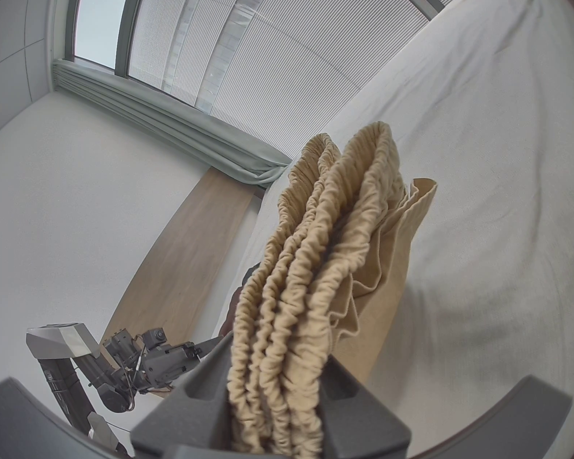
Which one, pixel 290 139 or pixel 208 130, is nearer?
pixel 208 130

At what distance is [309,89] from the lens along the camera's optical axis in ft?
3.241

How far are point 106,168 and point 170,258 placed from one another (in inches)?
32.23

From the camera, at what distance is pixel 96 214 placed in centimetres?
77.0

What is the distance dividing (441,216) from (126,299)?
1.160 metres

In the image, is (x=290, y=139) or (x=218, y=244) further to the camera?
(x=290, y=139)

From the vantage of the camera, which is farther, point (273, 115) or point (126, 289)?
point (273, 115)

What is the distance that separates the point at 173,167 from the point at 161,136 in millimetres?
293

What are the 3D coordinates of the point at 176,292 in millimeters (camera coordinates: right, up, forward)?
(-560, -327, 838)

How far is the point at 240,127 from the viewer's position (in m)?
1.238

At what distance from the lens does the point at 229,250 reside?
1147mm

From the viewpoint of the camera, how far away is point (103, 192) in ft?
2.758

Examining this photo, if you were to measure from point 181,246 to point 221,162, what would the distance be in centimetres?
65.2

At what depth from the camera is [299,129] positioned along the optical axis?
1.187m

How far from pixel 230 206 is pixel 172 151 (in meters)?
0.668

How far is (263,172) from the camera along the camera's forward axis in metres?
1.320

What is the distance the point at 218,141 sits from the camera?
1.175m

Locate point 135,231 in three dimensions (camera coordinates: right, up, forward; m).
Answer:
(-0.859, -0.009, 0.872)

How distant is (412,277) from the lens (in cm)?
22.7

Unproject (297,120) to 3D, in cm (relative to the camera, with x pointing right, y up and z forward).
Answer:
(8.1, 71.7, 114.8)

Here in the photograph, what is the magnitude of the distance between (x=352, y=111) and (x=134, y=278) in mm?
1329
